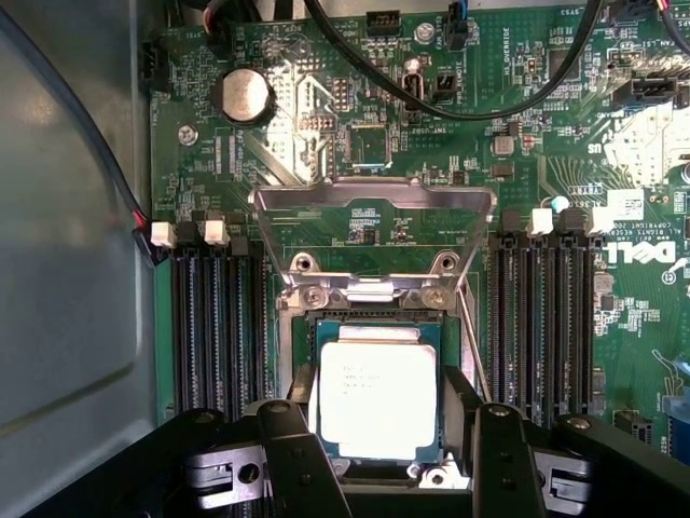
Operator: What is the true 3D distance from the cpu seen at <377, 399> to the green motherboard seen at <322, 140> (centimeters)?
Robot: That's roughly 10.0 cm.
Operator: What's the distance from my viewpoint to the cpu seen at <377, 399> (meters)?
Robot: 0.152 m, roughly.
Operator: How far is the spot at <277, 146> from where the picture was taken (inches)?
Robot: Estimated at 6.6 in.
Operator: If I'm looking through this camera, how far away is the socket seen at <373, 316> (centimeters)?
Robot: It's 16.2 cm away.
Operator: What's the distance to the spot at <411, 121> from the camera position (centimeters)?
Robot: About 16.1 cm from the camera.
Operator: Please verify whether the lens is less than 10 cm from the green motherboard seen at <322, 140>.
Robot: No
